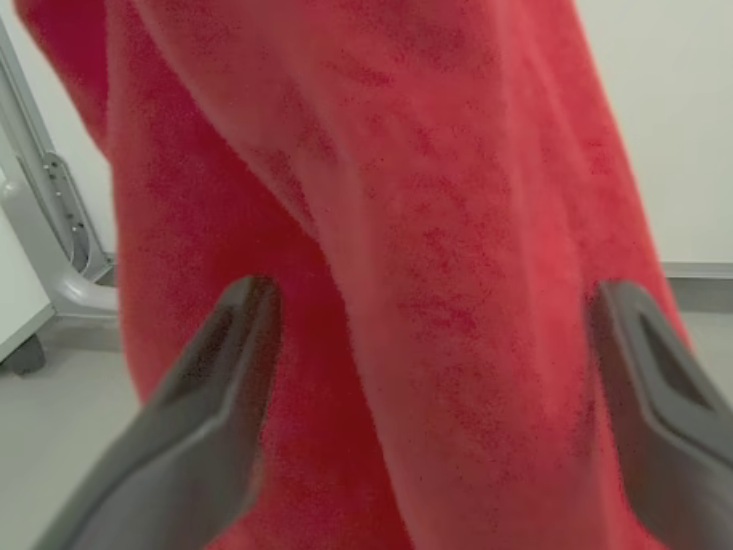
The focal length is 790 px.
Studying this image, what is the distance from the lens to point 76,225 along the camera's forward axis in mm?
1125

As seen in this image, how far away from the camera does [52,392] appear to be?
103.7cm

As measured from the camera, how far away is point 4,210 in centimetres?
97.1

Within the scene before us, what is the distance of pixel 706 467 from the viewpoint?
7.8 cm

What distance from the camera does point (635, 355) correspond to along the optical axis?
9.5 centimetres

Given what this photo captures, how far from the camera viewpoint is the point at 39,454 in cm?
93.5

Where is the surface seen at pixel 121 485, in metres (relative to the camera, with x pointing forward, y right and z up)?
(0.079, -0.024, -0.021)

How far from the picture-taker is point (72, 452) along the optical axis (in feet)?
3.01

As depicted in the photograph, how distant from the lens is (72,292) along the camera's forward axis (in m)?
1.02

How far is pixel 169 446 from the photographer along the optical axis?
0.08 m

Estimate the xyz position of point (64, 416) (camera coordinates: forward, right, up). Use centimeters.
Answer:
(98.9, -36.8, -17.2)
